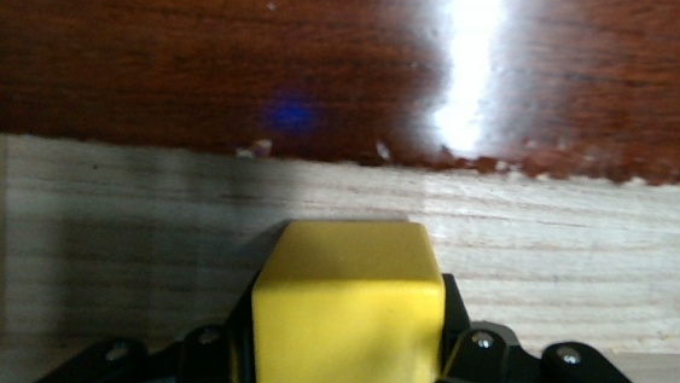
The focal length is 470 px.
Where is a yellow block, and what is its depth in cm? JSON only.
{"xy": [350, 292], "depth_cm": 12.0}
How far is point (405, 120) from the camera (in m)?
0.08
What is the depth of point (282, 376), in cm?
12.0
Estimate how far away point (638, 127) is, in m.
0.09
